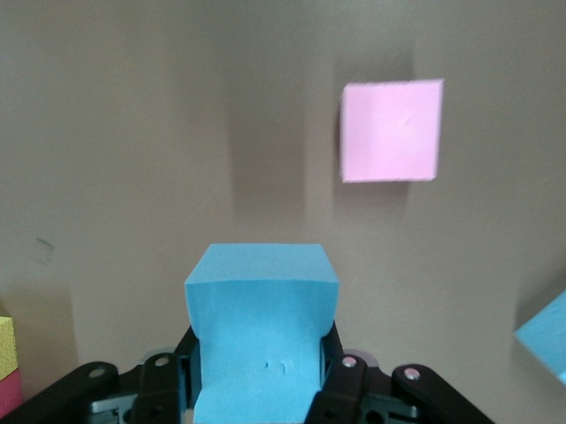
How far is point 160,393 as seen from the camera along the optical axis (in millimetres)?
92

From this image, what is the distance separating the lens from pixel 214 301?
0.127 meters

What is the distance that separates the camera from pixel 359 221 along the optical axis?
0.296m

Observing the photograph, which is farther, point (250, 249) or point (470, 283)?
point (470, 283)

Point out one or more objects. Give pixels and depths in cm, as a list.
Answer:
- light blue block [262, 329]: 13.0 cm

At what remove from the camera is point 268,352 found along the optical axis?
0.132 m

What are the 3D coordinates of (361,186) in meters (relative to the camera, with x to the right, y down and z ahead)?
(0.064, -0.025, 0.290)

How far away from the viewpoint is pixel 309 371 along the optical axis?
0.134 metres

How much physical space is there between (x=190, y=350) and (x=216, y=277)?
2.8 cm

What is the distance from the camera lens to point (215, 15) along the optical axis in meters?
0.275

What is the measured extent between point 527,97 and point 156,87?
0.982 feet

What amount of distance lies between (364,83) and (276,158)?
9.4cm

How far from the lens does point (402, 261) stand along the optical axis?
0.980ft

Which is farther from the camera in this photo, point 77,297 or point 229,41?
point 77,297

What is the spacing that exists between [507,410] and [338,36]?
0.365m

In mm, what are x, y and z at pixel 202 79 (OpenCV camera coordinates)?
(-70, -115, 286)

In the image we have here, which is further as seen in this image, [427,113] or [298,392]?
[427,113]

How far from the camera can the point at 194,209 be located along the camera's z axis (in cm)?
31.0
